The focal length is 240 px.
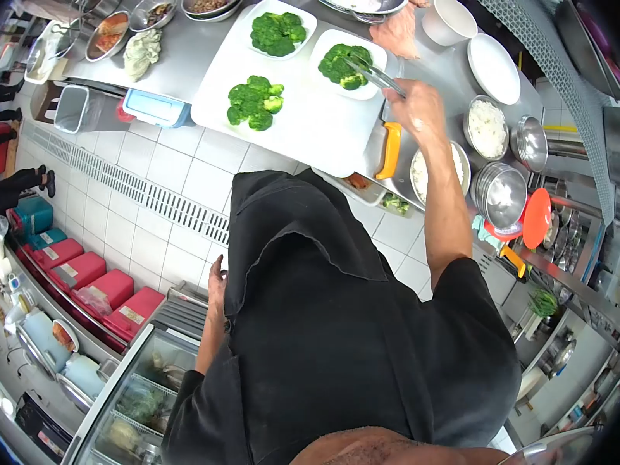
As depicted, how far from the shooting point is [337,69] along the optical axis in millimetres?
388

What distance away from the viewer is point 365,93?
17.72 inches

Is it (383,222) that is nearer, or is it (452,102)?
(452,102)

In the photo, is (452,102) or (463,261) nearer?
(463,261)

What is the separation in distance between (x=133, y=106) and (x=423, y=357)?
4.257 ft

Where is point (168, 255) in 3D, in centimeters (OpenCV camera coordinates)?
(-100.3, 16.5, 147.7)

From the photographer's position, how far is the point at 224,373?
20.9 centimetres

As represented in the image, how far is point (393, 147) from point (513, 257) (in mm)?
564

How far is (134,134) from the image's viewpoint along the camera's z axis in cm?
118.3

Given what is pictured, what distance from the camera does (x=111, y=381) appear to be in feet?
1.988

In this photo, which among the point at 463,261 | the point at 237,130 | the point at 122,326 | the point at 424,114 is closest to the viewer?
the point at 424,114

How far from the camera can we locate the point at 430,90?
0.264m

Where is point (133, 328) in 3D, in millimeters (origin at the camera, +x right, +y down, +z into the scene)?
(-1087, 605, 1087)

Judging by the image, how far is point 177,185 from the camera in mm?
1324

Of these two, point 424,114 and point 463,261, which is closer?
point 424,114

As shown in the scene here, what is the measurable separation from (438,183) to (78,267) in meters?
2.153

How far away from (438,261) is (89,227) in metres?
2.243

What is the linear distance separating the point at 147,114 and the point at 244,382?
3.651 feet

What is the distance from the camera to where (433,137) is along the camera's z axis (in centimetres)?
28.2

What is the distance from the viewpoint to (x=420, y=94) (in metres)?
0.270

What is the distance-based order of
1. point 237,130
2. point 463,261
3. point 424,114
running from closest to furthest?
point 424,114
point 463,261
point 237,130

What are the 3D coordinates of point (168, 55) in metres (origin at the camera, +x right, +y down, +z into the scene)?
(-0.365, -0.468, 0.410)

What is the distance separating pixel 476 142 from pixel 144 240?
1.898 metres
